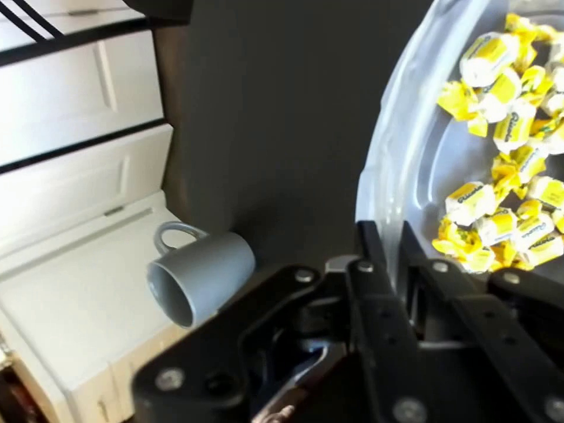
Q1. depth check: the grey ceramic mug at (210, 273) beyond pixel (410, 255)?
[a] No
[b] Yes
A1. [b]

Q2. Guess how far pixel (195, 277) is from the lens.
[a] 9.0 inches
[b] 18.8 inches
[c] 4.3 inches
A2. [b]

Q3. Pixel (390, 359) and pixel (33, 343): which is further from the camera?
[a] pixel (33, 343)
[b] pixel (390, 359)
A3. [a]

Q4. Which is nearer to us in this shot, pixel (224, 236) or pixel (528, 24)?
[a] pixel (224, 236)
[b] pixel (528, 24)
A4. [b]

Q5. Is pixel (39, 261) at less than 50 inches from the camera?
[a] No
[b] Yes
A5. [a]

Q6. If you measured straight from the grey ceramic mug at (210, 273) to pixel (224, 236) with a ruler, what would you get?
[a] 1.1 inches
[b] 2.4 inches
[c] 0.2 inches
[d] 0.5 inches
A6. [b]

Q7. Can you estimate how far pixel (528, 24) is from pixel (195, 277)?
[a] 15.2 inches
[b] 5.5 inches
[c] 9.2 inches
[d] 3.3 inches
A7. [a]

